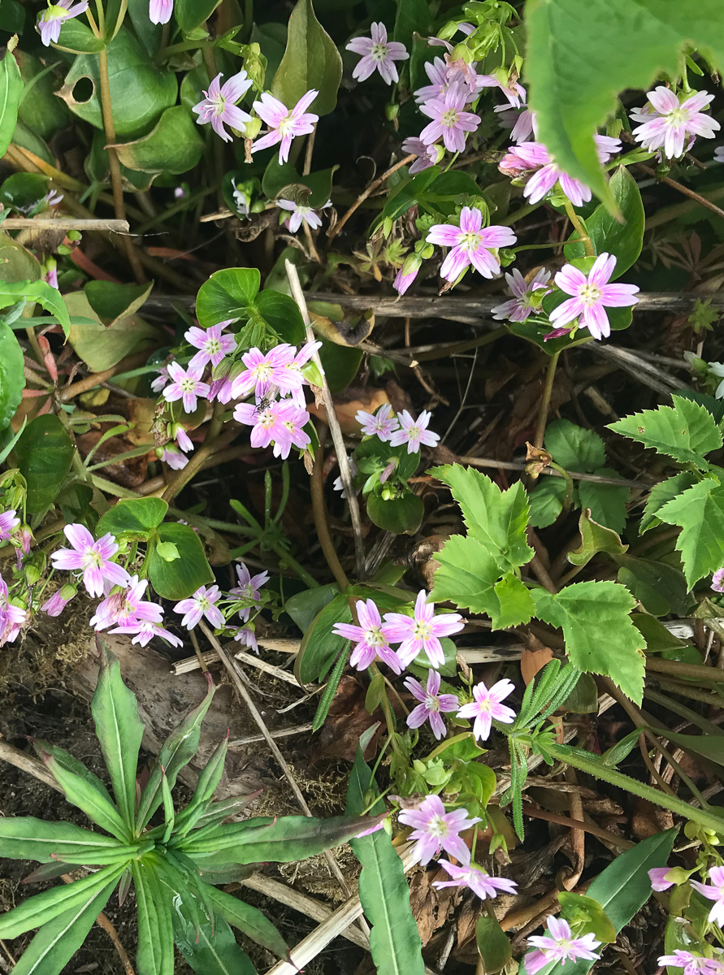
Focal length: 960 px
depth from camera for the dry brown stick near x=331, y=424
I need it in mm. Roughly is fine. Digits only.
233
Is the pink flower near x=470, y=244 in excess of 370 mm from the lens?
No
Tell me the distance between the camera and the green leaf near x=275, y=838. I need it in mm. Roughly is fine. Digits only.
206
